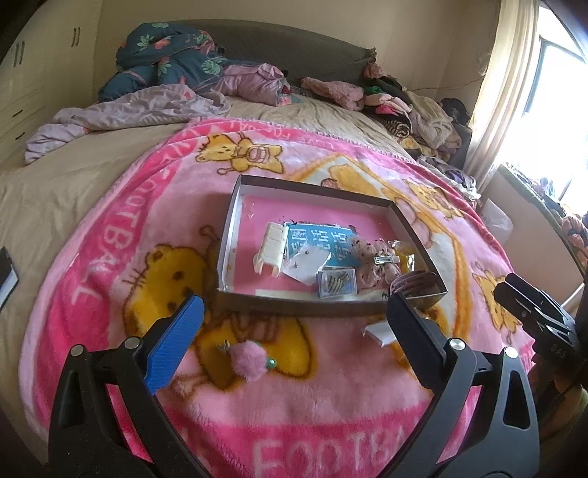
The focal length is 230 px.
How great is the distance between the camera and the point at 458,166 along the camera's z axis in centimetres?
151.4

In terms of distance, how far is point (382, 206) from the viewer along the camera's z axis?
0.428 meters

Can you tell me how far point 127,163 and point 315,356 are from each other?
540mm

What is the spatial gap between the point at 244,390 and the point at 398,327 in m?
0.159

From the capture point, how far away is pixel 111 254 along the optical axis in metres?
0.236

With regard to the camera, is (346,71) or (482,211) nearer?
(482,211)

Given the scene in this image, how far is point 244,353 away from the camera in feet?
0.555

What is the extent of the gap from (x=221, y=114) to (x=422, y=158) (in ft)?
4.678

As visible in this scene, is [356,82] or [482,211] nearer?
[482,211]

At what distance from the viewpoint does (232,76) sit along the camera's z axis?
985 mm

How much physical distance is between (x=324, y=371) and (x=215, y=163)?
0.424m

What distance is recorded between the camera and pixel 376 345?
233 millimetres

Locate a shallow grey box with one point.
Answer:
[235,206]

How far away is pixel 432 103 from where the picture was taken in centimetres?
149.2

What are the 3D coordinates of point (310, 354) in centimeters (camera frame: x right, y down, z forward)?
(1.8, 12.5, 21.3)

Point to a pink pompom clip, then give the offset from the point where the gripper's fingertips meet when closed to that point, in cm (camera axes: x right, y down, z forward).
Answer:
(250, 359), offset (-3.6, 7.0, 3.7)

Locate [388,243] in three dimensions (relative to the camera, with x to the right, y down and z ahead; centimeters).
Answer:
(15.7, 1.5, 35.3)

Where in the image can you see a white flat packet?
(379, 333)

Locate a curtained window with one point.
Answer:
(515, 85)

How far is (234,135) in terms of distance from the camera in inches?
21.75

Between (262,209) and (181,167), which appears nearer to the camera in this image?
(262,209)

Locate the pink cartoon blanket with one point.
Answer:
(92,257)
